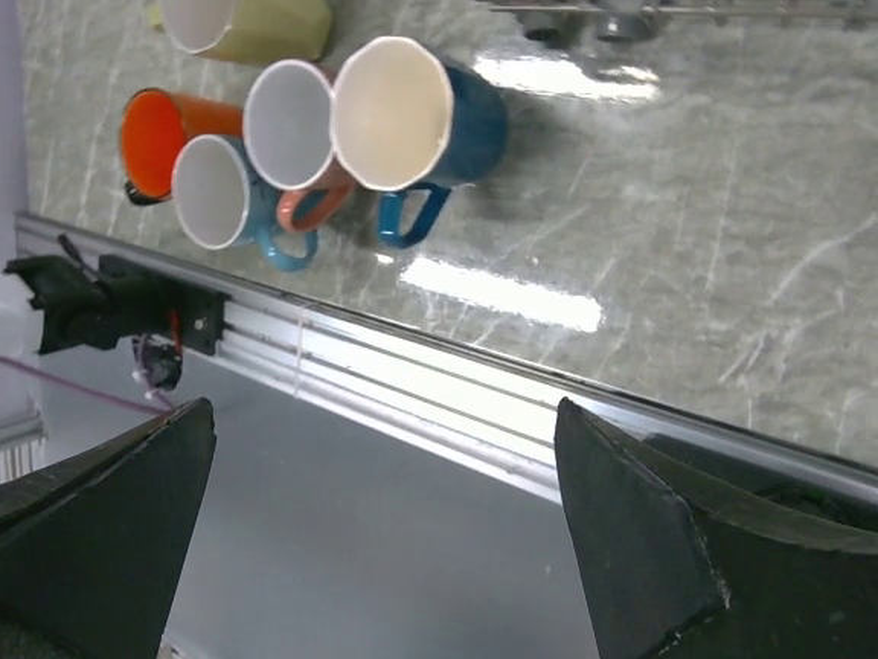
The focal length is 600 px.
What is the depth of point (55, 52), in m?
0.679
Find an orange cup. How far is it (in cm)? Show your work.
Position in the image: (162, 119)
Endpoints: (167, 198), (188, 95)
Size in pixels = sqrt((188 - 167)^2 + (198 - 95)^2) = 105 px
Actual size: about 8.7 cm
Distance = focal length * actual size / size in pixels = 600 * 8.7 / 105 = 49.7 cm
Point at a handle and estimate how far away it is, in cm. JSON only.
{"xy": [392, 200], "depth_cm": 36.1}
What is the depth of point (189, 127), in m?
0.474
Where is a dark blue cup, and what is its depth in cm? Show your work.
Position in the image: (418, 121)
Endpoints: (343, 68), (459, 184)
Size in pixels = sqrt((459 - 343)^2 + (184 - 68)^2) = 164 px
Actual size: about 9.8 cm
Distance = focal length * actual size / size in pixels = 600 * 9.8 / 164 = 35.9 cm
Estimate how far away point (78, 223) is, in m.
0.721
